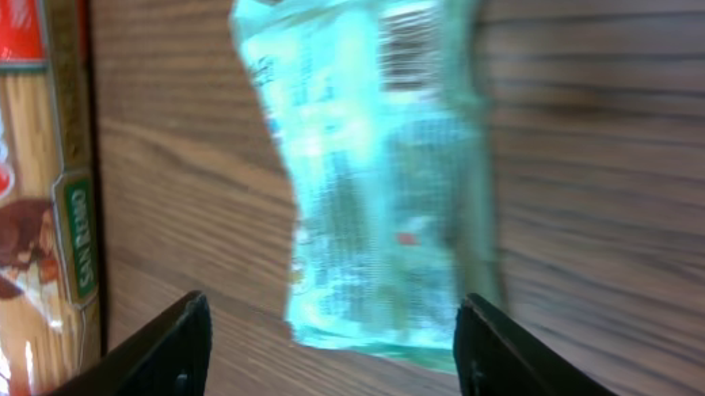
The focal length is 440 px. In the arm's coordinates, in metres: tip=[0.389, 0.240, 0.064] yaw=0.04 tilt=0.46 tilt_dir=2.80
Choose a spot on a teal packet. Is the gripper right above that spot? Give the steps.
Teal packet: at (354, 49)
Spot straight below the gripper: (396, 229)
Gap right in the picture: about -0.014 m
Gap up in the picture: about 0.056 m
Picture right, in the arm's axes = (cos(yaw), sin(yaw)) = (cos(0.04), sin(0.04)) = (0.999, 0.040)
Picture up, in the arm's axes = (-sin(yaw), cos(yaw)) = (-0.040, 0.999)
Move = gap right * picture right + gap up * picture up = -0.014 * (0.999, 0.040) + 0.056 * (-0.040, 0.999) = (-0.016, 0.055) m
Target = tip + move = (0.389, 0.240) + (-0.016, 0.055) = (0.373, 0.295) m
Distance to move = sqrt((-0.016)^2 + 0.055^2) = 0.057 m
Lined up (within 0.02 m)? 0.057 >= 0.02, so no
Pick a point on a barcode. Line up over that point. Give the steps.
Barcode: at (411, 22)
Spot straight below the gripper: (396, 229)
Gap right in the picture: about 0.002 m
Gap up in the picture: about 0.063 m
Picture right, in the arm's axes = (cos(yaw), sin(yaw)) = (cos(0.04), sin(0.04)) = (0.999, 0.040)
Picture up, in the arm's axes = (-sin(yaw), cos(yaw)) = (-0.040, 0.999)
Move = gap right * picture right + gap up * picture up = 0.002 * (0.999, 0.040) + 0.063 * (-0.040, 0.999) = (-0.001, 0.063) m
Target = tip + move = (0.389, 0.240) + (-0.001, 0.063) = (0.388, 0.303) m
Distance to move = sqrt((-0.001)^2 + 0.063^2) = 0.063 m
Lined up before moving (within 0.02 m)? 0.063 >= 0.02, so no
